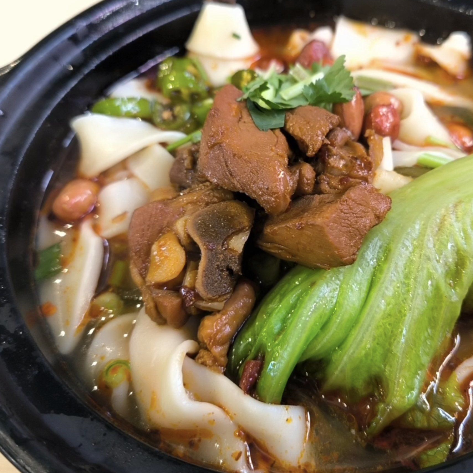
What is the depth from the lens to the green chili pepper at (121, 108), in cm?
19.6
